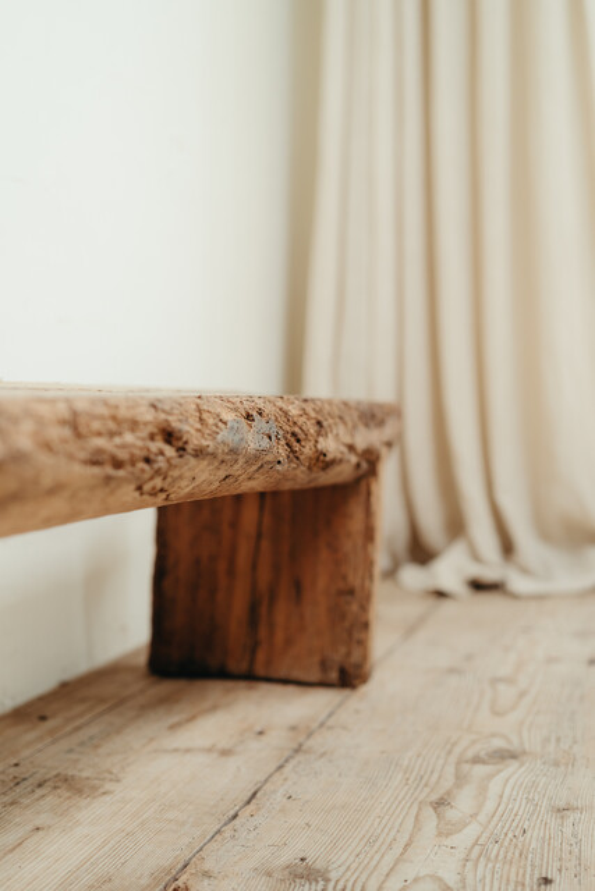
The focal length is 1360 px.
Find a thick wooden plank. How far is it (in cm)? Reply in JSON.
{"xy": [268, 586], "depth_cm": 152.8}
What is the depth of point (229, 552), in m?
1.535
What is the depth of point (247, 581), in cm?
153.4
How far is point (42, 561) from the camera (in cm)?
147.7
